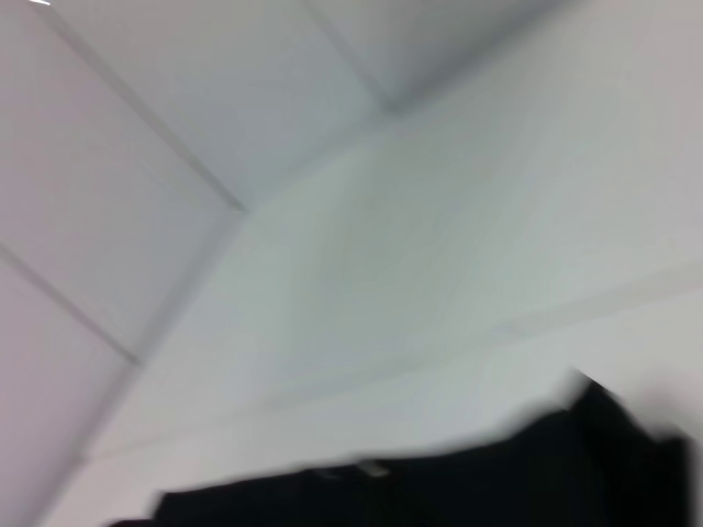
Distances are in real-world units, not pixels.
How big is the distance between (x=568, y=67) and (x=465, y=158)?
144 millimetres

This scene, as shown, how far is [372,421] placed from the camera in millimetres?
505

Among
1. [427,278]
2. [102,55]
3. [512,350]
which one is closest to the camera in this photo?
[512,350]

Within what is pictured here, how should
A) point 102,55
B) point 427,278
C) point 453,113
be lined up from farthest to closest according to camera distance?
point 102,55
point 453,113
point 427,278

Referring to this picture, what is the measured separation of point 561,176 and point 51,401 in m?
0.745

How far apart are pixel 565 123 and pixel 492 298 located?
0.220 meters

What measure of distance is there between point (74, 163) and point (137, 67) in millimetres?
175

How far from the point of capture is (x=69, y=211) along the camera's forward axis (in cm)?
100.3

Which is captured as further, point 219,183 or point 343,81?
point 219,183

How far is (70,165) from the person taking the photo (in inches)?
40.08

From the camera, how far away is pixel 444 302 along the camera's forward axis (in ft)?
1.813

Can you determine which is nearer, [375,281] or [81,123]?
[375,281]

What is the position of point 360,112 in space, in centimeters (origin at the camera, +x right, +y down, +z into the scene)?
(0.4, -22.0, 95.6)

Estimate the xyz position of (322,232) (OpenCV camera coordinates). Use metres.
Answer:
(-0.045, -0.043, 0.849)

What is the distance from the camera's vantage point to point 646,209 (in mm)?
472

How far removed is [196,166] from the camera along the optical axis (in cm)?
111.6

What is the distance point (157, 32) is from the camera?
954mm

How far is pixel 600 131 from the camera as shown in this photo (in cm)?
58.4

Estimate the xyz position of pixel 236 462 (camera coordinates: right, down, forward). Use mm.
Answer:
(-109, 178, 604)

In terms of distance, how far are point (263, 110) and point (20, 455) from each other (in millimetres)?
582

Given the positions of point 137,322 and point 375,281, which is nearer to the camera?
point 375,281

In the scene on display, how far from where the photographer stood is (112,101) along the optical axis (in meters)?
1.050

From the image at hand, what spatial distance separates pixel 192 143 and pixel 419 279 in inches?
23.95
